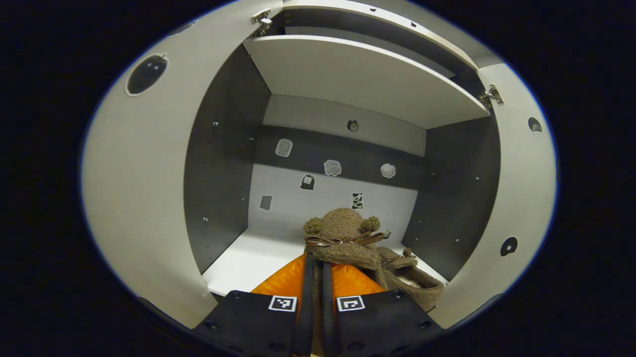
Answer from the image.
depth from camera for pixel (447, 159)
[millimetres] 316 millimeters
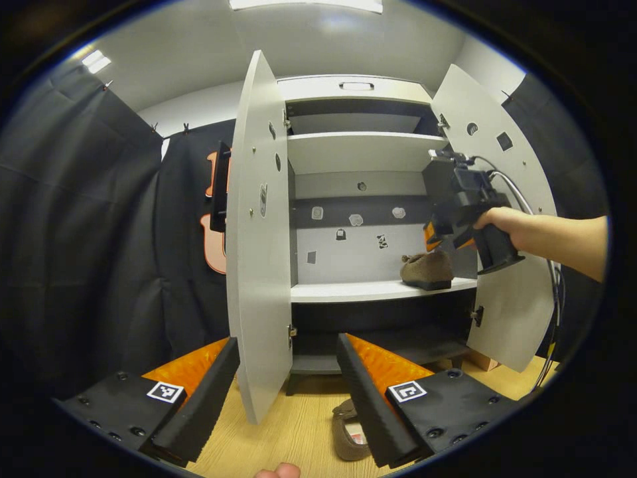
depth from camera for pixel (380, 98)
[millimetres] 513 millimeters
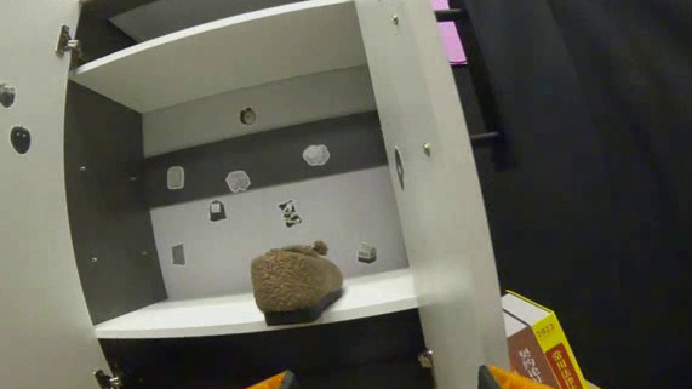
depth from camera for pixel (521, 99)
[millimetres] 817 millimeters
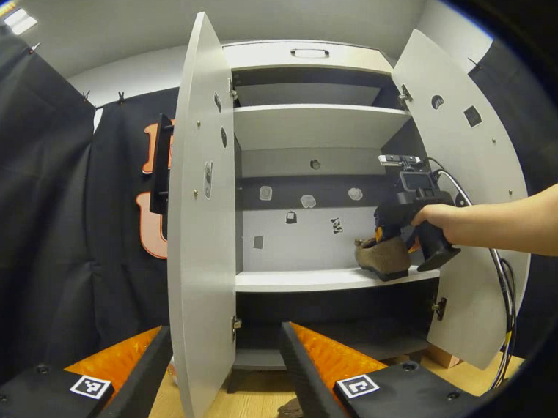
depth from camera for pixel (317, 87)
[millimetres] 664 millimeters
